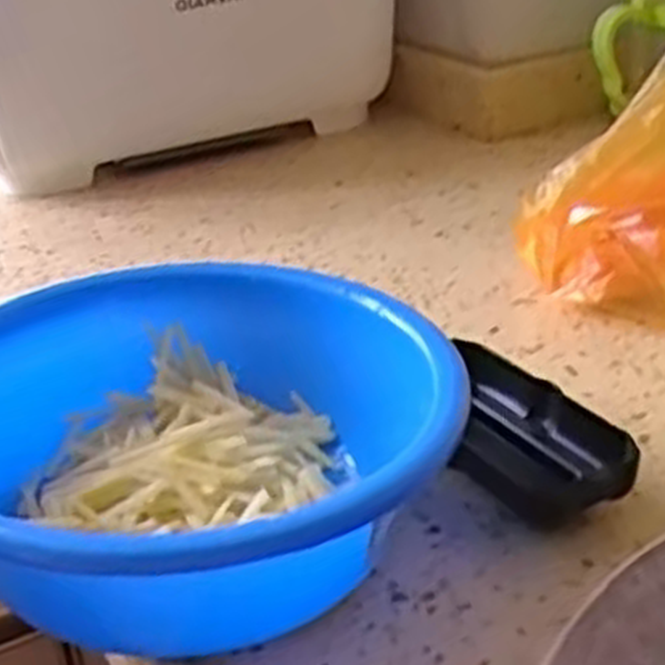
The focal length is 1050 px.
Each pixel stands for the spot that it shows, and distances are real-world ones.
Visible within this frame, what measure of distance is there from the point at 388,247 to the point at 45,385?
0.260 m

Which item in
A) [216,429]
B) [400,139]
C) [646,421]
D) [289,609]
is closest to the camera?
[289,609]

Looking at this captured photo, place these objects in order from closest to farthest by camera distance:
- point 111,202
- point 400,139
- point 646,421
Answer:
point 646,421, point 111,202, point 400,139

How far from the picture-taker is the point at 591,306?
527mm

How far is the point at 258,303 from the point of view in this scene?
448 mm

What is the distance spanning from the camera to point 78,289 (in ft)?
1.435

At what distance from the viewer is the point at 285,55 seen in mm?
820

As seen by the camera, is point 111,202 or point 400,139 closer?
point 111,202

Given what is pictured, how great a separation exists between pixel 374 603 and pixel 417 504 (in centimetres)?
5.5

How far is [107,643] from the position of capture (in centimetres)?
32.8

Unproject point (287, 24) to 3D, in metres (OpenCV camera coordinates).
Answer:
(-0.034, -0.232, 0.785)

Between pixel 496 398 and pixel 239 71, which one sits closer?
pixel 496 398

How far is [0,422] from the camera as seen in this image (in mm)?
413

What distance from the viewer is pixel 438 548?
386mm

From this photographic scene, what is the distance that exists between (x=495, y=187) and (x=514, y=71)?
13.9 centimetres

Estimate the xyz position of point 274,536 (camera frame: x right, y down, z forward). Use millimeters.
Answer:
(-16, 55, 289)

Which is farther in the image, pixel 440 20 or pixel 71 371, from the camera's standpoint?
pixel 440 20

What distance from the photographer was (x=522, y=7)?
83.7 cm

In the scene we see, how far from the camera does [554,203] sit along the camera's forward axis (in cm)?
56.3

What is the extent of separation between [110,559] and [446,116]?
607 mm

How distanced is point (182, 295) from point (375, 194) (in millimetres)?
292

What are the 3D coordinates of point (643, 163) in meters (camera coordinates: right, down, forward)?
(0.162, -0.089, 0.559)

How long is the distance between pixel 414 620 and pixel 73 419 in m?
0.168
